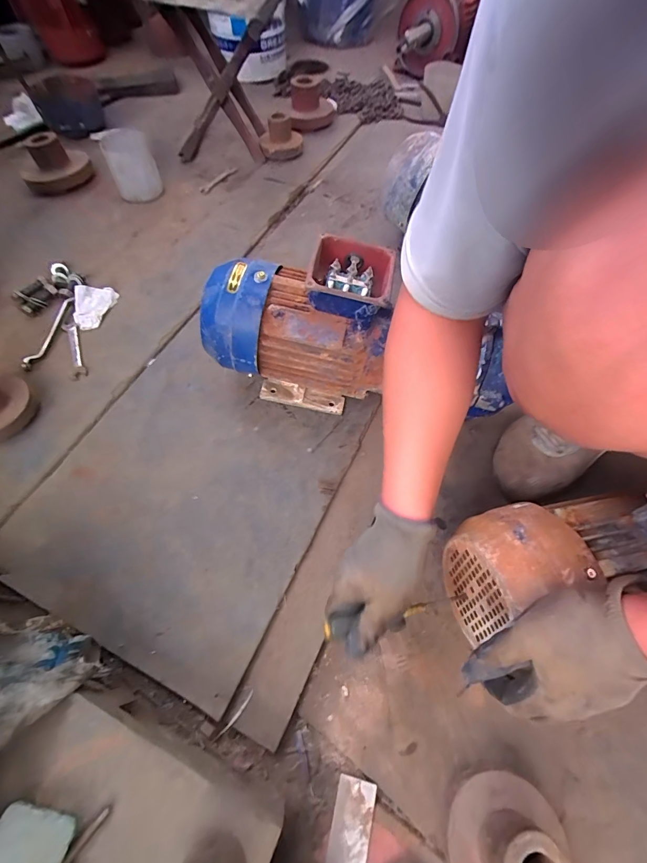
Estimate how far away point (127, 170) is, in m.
0.869
